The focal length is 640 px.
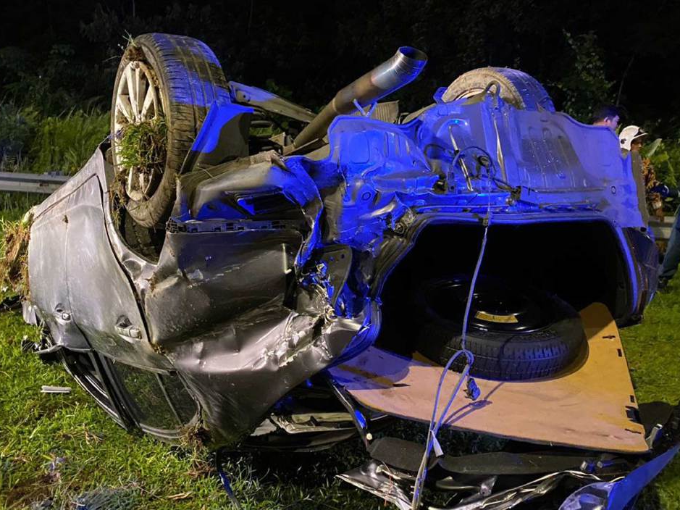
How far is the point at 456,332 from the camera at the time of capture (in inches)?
105

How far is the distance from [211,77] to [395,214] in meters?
1.03

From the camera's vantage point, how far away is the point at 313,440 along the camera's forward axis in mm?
2510

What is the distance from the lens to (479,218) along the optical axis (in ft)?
7.82

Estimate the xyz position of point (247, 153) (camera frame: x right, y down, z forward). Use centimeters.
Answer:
(-35, -39, 244)

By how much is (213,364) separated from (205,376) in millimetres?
61

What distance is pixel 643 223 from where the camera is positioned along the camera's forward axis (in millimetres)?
2913

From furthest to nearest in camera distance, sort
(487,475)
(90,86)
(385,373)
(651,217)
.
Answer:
(90,86)
(651,217)
(385,373)
(487,475)

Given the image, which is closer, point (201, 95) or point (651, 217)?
point (201, 95)

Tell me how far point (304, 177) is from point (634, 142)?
4.92 meters

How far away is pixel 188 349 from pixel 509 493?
1.20 meters

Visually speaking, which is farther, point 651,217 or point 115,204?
point 651,217

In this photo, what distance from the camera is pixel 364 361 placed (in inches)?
103

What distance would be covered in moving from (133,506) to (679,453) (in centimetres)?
281

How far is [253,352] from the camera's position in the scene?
2.16 meters

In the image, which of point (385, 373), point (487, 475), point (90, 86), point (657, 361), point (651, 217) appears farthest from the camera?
point (90, 86)

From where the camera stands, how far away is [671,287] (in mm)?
6536

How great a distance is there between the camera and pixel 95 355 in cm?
300

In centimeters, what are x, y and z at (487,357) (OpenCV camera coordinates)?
(59, 41, 260)

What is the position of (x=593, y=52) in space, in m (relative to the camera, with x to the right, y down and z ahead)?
(4.21, -3.37, 10.84)

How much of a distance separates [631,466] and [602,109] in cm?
461

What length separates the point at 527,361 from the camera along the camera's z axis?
264 cm

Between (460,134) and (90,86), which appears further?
(90,86)
